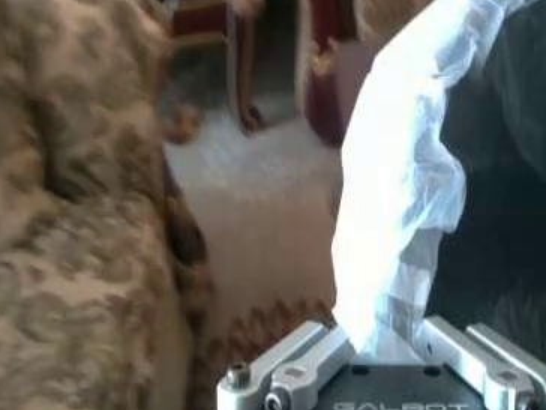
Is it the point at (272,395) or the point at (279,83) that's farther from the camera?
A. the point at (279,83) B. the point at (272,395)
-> A. the point at (279,83)
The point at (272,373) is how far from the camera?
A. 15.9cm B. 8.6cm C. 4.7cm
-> A. 15.9cm
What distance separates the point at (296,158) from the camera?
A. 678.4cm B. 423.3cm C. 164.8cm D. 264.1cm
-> C. 164.8cm
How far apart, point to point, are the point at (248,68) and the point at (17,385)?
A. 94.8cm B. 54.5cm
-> A. 94.8cm
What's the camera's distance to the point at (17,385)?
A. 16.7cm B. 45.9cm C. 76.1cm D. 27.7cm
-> C. 76.1cm
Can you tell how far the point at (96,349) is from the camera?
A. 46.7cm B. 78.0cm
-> B. 78.0cm
